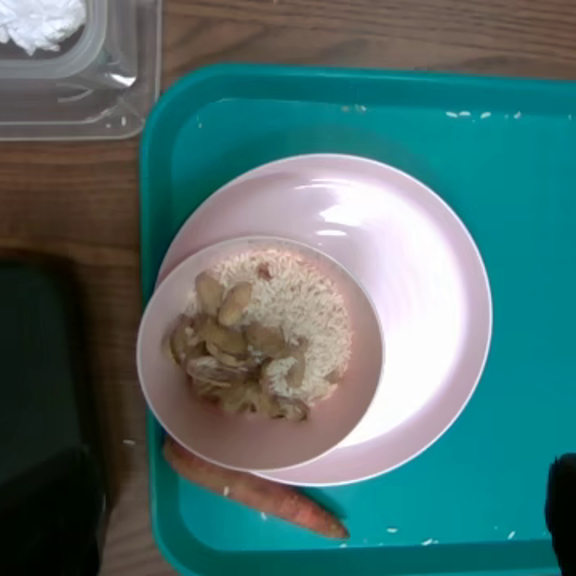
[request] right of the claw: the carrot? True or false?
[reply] False
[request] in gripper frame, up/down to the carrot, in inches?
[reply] Down: 6.6 in
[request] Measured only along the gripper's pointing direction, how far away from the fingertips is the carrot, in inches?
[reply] 5.7 in
